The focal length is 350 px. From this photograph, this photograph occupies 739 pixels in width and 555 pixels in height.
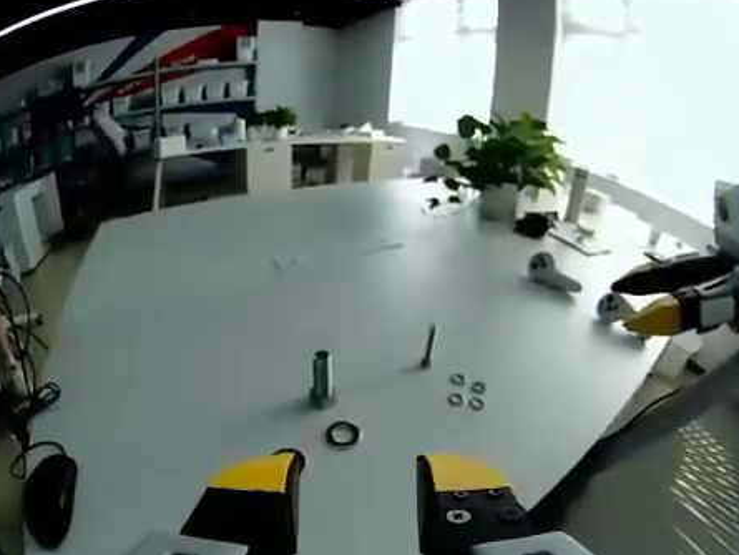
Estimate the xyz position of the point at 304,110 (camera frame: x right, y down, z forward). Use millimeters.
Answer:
(-1021, -2731, 5227)

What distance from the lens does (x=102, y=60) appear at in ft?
11.100

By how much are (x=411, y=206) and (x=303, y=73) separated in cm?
507.2

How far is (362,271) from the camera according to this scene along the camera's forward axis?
65.3 centimetres

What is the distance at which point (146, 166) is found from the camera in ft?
12.802

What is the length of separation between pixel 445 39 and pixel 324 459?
4.169 metres

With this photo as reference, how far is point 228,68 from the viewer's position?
4.434 meters

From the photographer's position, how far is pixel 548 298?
0.618m

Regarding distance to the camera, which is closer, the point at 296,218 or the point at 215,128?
the point at 296,218

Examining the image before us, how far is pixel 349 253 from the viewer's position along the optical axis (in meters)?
0.722

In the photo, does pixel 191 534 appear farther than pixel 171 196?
No

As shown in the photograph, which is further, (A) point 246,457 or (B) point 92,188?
(B) point 92,188

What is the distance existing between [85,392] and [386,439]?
14.70 inches

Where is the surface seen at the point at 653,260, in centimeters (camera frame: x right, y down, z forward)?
(99.6, -8.2, 94.0)

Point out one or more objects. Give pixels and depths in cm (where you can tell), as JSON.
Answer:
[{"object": "thick threaded stud", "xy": [323, 378], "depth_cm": 34.1}, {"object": "white round table", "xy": [211, 296], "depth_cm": 54.1}, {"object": "potted plant", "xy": [510, 157], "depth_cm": 90.8}, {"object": "thinner stud", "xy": [430, 346], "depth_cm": 41.4}, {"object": "mouse", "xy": [48, 496]}, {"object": "black ring washer", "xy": [342, 432]}]

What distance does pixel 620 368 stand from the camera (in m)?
0.435

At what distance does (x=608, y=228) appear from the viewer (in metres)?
1.164

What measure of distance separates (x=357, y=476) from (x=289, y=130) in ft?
12.389
